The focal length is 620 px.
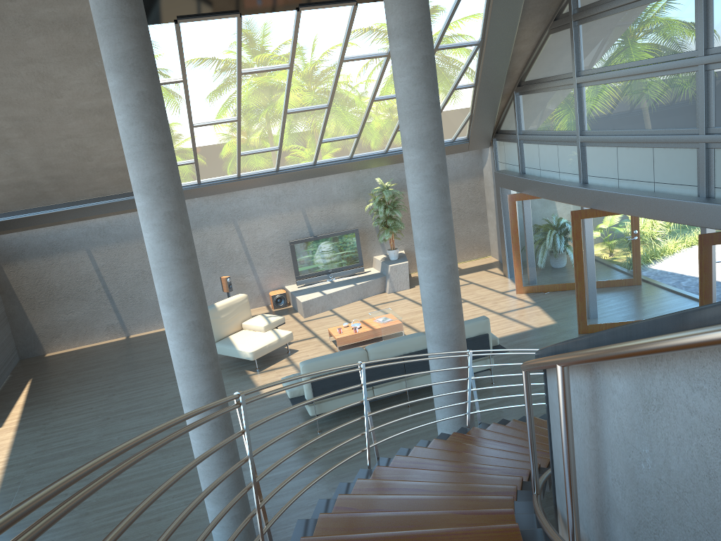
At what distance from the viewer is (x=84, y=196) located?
446 inches

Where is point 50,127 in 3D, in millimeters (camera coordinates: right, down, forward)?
(-4498, -2068, 9055)

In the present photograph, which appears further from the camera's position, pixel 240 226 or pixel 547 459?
pixel 240 226

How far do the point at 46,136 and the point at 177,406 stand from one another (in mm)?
4452

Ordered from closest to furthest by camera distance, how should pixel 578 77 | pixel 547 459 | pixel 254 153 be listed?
pixel 547 459, pixel 578 77, pixel 254 153

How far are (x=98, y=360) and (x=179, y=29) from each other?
6992 millimetres

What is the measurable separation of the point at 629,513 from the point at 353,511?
1802mm

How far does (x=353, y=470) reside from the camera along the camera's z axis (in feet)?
23.0

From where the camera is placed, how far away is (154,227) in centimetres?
493

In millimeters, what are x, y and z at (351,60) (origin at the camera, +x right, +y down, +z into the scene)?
(-132, -3138, 9354)

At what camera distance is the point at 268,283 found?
13979mm

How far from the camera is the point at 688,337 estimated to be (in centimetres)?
123

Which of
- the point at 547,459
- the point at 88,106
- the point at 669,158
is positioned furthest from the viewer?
the point at 88,106

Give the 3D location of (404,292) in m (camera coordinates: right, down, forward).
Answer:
(0.95, 0.48, 13.50)

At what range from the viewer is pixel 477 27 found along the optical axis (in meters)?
9.44

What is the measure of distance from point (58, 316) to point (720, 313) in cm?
1354

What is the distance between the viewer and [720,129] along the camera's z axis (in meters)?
7.10

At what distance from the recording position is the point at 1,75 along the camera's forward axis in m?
7.74

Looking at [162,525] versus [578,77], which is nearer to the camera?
[162,525]

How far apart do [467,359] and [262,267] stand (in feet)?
27.9

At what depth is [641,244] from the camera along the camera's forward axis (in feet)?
30.8

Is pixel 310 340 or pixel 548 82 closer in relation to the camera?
pixel 548 82

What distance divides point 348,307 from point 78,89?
6653 mm
